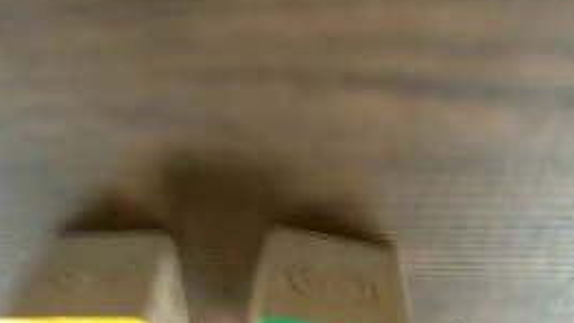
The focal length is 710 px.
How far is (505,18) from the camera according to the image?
0.134 meters

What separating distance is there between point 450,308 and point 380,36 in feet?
0.218

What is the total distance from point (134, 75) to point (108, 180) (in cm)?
2.5

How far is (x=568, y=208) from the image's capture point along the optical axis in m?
0.151

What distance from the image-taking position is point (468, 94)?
14.1cm

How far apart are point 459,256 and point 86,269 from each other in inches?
3.15

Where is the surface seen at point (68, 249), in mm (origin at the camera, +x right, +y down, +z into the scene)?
(-47, 19, 153)

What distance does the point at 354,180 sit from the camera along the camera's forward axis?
150 mm

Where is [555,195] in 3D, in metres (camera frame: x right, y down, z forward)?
(0.056, 0.007, 0.150)

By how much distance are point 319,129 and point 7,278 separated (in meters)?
0.082

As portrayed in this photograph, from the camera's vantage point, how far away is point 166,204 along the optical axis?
0.508 ft

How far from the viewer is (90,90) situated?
0.144m

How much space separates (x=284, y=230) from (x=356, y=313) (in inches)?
1.15

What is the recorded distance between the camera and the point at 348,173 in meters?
0.150

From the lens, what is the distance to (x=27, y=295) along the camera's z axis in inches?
5.46

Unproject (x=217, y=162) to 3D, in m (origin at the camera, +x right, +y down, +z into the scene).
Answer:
(-0.015, 0.000, 0.150)

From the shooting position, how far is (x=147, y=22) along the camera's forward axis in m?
0.138

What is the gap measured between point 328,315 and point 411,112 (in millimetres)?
44
